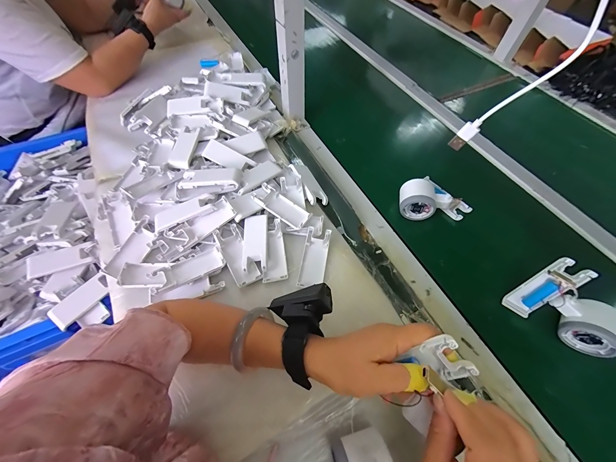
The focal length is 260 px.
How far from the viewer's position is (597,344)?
1.116ft

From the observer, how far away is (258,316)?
0.301 m

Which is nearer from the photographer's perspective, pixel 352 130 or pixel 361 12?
pixel 352 130

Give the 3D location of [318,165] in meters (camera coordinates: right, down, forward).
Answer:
(0.022, -0.130, 0.519)

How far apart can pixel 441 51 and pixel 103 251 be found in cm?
151.3

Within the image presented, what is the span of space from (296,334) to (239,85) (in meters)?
0.570

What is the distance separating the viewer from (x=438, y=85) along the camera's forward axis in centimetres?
128.4

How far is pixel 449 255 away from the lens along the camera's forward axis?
438mm

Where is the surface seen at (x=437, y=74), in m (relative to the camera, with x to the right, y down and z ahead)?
(0.636, -0.769, 1.272)

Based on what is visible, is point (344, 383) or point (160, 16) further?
point (160, 16)

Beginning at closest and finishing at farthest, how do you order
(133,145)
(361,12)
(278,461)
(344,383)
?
(344,383)
(278,461)
(133,145)
(361,12)

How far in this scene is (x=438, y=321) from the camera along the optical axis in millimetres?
380

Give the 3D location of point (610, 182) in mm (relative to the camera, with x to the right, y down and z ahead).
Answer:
(684, -110, 584)

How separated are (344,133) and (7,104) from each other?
1117 mm

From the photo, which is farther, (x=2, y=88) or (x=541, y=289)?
(x=2, y=88)

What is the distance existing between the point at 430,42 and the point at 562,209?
1107 mm

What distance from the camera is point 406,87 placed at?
0.702 metres

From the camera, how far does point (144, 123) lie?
0.558m

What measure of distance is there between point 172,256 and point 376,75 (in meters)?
1.138

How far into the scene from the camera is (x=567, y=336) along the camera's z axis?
14.23 inches

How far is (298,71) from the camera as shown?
51.9 centimetres

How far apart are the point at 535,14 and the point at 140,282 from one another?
1098 mm

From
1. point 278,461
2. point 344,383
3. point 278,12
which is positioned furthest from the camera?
point 278,12
